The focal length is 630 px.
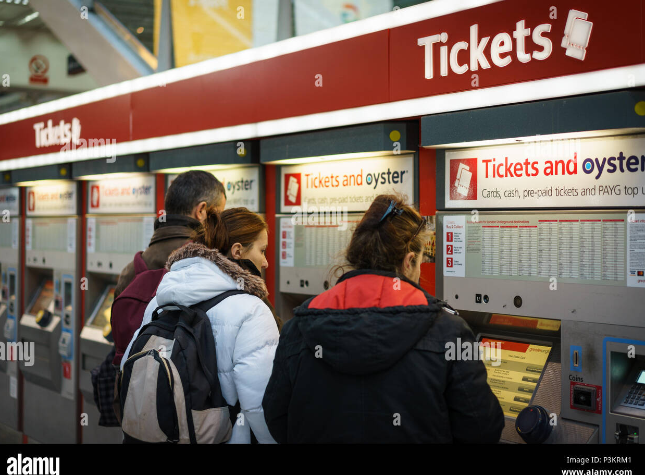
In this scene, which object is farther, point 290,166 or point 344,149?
point 290,166

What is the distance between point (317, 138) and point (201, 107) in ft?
2.83

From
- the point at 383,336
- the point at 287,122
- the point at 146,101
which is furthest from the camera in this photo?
the point at 146,101

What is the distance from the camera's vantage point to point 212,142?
11.2 ft

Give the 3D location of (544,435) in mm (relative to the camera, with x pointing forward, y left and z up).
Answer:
(2147, -755, -672)

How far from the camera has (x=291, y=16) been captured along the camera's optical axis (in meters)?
3.51

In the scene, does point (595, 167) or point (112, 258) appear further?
point (112, 258)

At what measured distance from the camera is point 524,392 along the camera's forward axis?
2348 mm

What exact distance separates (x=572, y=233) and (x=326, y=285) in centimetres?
122

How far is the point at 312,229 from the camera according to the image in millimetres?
3131

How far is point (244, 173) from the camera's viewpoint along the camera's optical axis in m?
3.47

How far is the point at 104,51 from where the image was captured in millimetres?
4527

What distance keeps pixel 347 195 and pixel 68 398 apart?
10.1 feet

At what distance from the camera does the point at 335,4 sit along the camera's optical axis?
471cm

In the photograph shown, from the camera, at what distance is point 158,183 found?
4075 mm

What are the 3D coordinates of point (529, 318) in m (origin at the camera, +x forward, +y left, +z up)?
(2.44, -0.80, -0.31)

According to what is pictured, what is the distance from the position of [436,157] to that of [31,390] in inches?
169

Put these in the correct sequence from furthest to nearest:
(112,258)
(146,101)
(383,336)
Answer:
(112,258)
(146,101)
(383,336)

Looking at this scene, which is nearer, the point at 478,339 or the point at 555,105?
the point at 555,105

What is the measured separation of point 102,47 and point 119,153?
988 mm

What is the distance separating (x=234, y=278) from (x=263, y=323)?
175 mm

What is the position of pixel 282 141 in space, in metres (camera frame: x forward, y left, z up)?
(3.06, 0.19, 0.46)

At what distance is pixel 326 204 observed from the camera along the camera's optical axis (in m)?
3.07
